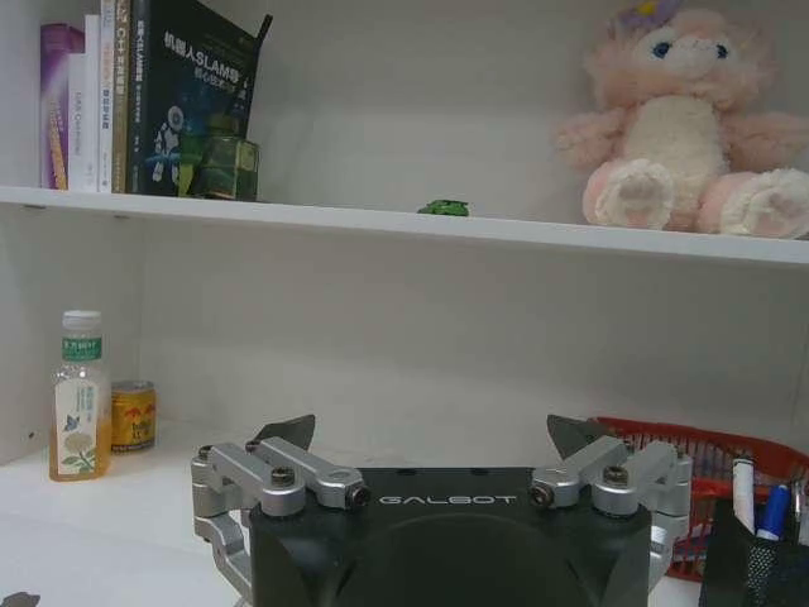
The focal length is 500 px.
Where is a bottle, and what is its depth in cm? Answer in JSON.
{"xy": [82, 391], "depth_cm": 58.5}
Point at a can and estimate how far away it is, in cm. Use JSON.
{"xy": [133, 397], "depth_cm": 67.1}
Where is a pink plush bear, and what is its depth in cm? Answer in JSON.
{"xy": [680, 161], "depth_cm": 48.8}
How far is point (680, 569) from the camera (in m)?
0.503
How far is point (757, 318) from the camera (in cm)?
61.9
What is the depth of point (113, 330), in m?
0.768
